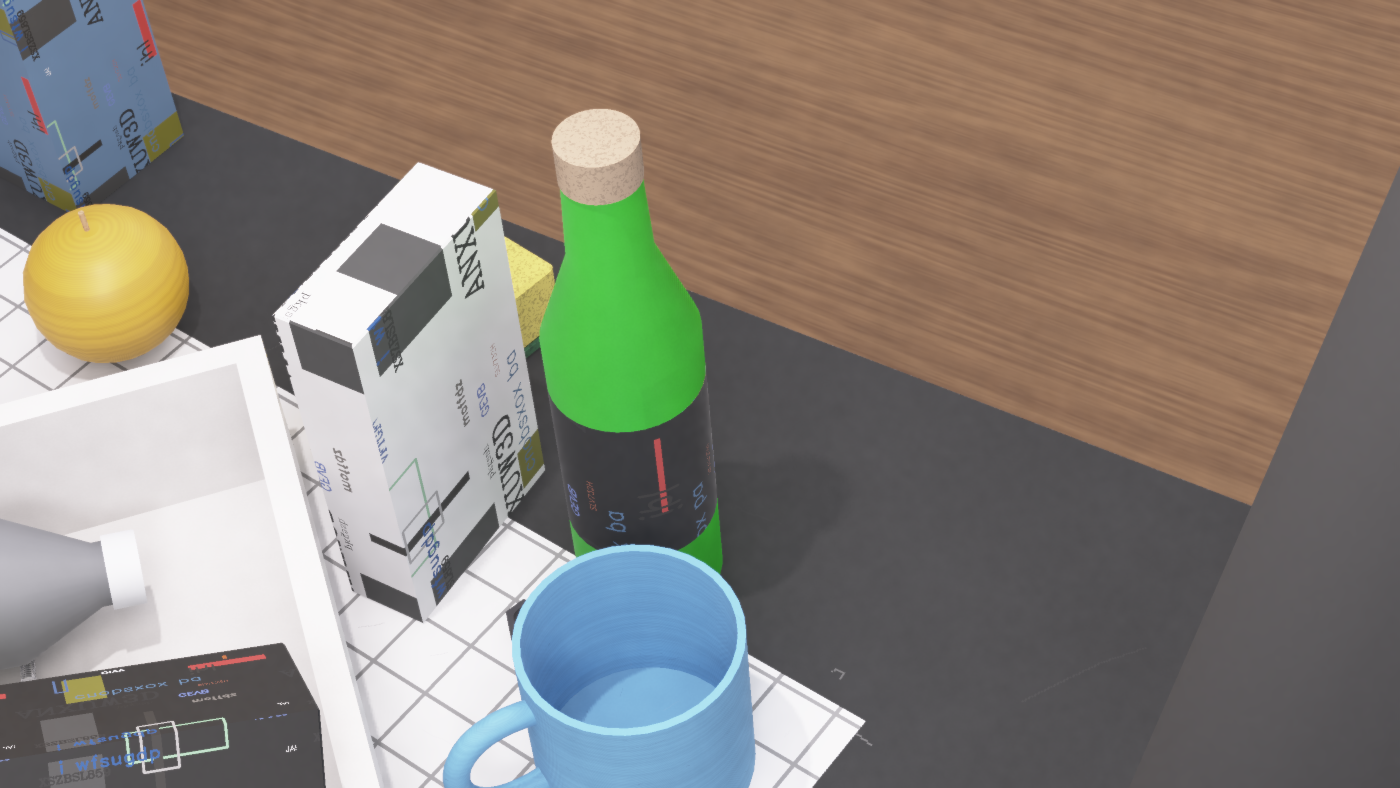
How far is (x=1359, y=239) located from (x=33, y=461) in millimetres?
1370

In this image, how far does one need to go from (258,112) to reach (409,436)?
140.8 centimetres

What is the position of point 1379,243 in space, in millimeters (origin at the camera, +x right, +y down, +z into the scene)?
(116, -26, 379)

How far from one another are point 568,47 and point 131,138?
3.801 ft

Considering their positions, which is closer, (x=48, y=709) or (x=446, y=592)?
(x=48, y=709)

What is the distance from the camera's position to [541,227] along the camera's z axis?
204.6 centimetres

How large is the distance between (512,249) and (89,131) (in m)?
0.230

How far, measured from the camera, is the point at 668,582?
2.745ft

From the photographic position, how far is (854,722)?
2.827 feet

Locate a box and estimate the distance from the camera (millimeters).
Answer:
[415,388], 835 millimeters

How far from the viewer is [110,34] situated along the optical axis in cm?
105.3

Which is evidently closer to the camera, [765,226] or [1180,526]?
[1180,526]

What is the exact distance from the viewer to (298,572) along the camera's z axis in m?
0.833

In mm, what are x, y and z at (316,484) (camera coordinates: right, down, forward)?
(-165, 39, 961)

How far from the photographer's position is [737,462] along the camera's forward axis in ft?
3.135

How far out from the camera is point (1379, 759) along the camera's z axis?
41.6 cm

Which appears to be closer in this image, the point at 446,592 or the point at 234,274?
the point at 446,592

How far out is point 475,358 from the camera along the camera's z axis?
0.869 metres
